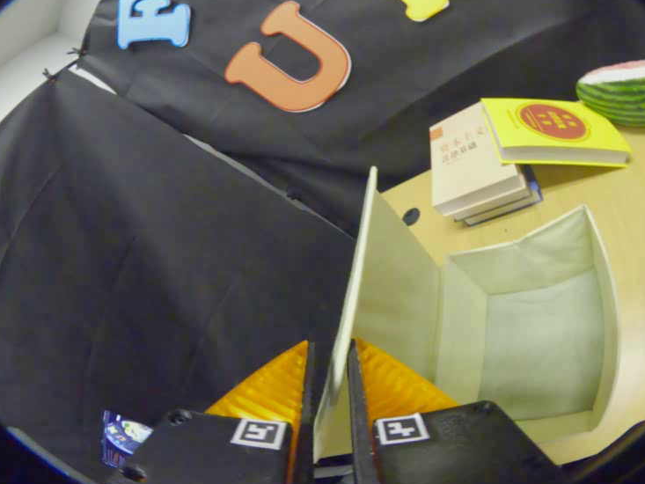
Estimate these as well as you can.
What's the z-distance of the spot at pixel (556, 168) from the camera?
16.4 inches.
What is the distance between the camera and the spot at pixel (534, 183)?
16.2 inches.
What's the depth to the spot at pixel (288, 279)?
40.3 inches.
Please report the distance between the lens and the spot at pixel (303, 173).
39.7 inches.
